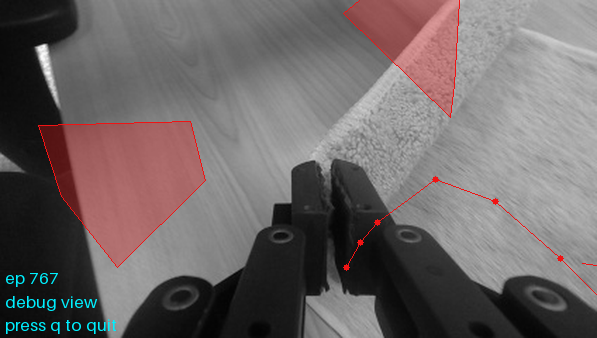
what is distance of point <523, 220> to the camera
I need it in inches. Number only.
6.4
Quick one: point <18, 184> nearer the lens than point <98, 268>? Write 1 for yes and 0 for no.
0
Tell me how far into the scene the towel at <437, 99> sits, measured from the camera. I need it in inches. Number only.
6.3
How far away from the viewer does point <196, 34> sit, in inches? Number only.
9.8
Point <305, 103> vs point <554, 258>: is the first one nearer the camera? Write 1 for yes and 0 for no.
0
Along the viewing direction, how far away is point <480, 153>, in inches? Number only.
7.2
